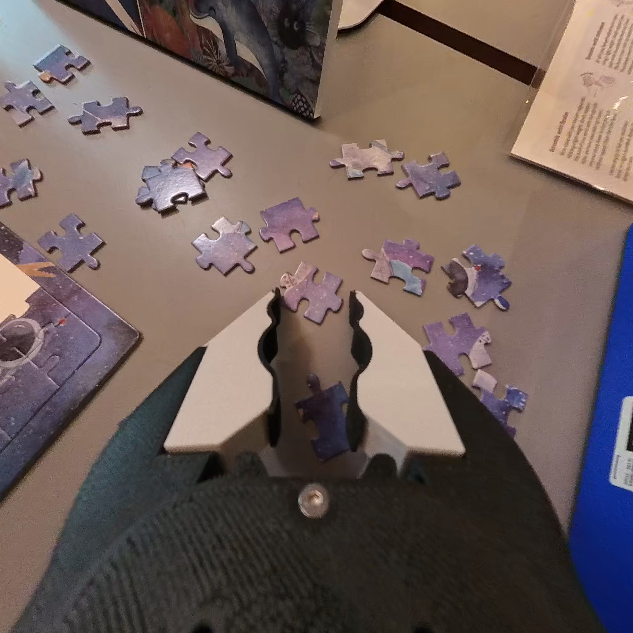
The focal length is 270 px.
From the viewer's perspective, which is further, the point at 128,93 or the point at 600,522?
the point at 128,93

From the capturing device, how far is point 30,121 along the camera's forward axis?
18.8 centimetres

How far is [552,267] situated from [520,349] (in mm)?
57

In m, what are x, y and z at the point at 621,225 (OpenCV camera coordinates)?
(0.192, -0.057, 0.167)

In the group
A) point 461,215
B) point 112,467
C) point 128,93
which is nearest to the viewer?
point 112,467

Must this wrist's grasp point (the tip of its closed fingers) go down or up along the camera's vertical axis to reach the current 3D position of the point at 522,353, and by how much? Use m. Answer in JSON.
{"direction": "down", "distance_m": 0.035}

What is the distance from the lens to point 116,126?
18.5 cm

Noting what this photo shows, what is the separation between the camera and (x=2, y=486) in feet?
0.426

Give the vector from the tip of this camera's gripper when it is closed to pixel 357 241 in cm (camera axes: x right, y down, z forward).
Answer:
(2.5, -3.2, 1.3)

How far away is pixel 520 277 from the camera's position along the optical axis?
159 millimetres

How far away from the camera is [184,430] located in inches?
2.60

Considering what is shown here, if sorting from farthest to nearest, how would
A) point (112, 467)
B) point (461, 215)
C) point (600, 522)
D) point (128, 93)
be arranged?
1. point (128, 93)
2. point (461, 215)
3. point (600, 522)
4. point (112, 467)

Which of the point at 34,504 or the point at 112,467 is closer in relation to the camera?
the point at 112,467

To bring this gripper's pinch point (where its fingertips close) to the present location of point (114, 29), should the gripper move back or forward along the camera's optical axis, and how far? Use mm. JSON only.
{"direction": "forward", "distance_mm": 58}

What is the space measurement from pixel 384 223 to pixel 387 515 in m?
0.157

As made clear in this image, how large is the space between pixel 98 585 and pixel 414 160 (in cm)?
22.6

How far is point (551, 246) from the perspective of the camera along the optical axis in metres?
0.164

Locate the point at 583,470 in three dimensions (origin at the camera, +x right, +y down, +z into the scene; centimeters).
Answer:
(13.0, 7.5, 13.0)

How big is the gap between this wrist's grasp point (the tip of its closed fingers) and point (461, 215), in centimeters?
10.6

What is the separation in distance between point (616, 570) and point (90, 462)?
232 millimetres

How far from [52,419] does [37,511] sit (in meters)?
0.042

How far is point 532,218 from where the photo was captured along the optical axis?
169 mm

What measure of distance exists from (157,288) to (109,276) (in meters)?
0.030

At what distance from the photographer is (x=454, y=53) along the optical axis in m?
0.204

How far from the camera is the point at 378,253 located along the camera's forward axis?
16.2cm

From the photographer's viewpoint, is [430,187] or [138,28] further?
[138,28]

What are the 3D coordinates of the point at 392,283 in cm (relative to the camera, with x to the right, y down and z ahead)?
(4.5, -2.0, 15.8)
